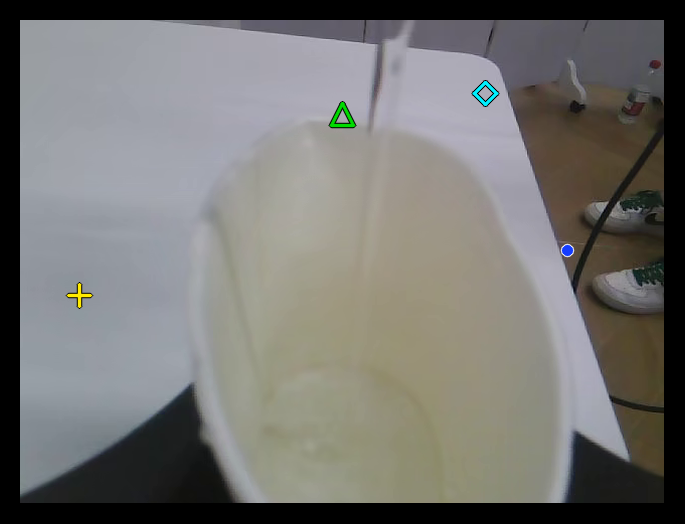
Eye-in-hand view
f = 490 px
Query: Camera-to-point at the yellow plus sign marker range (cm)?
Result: 23.9
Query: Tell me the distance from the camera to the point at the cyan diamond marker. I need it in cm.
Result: 41.2
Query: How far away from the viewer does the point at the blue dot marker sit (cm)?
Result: 128.3
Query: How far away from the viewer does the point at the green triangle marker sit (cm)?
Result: 37.5
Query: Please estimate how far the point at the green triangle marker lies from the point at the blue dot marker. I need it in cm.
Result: 108.4
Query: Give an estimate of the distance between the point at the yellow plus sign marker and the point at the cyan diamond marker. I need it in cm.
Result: 33.4
